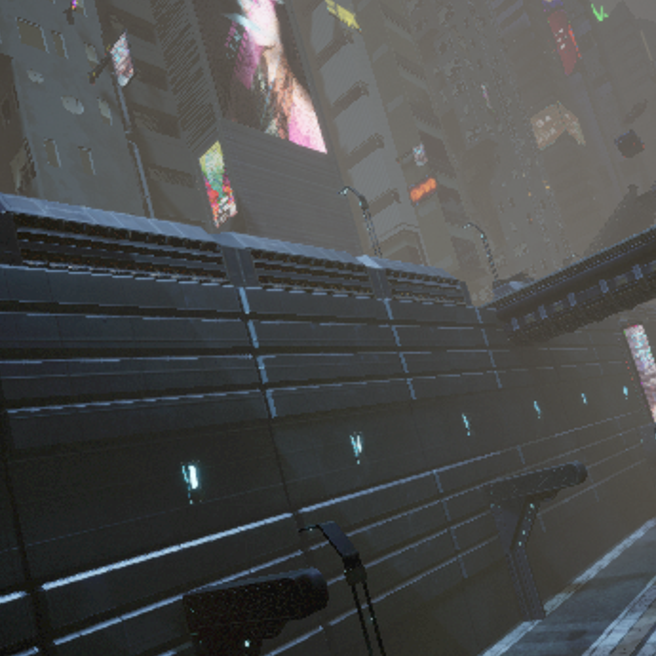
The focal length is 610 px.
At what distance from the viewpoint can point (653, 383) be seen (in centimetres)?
3730

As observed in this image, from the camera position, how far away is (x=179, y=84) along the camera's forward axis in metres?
38.1

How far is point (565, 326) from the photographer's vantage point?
2463 cm

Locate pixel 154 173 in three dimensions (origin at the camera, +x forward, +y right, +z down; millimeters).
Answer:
(35838, -9089, -8099)

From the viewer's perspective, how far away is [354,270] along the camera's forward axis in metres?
21.1

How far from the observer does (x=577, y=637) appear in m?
16.4

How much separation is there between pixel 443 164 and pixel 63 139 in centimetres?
4473

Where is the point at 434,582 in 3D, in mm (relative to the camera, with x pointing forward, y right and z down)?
(17145, 3211, 7629)

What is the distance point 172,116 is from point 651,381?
33.4 meters

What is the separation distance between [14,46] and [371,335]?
22328 mm

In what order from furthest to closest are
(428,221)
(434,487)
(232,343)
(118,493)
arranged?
(428,221) > (434,487) > (232,343) > (118,493)

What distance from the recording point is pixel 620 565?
22.9 meters

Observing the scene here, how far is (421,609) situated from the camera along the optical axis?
1667 cm

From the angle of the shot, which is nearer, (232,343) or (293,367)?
(232,343)

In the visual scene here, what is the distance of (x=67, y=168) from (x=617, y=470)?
98.7ft

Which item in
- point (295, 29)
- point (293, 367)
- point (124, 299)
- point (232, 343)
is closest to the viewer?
point (124, 299)

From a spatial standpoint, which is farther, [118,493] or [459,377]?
[459,377]

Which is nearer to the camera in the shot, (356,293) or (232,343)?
(232,343)

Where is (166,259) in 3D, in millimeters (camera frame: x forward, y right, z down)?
(15770, -3815, -1561)

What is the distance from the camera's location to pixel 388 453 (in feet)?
59.9

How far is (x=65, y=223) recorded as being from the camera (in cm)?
1433

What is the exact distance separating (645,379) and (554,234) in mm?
42707

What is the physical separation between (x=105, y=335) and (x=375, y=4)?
215 feet
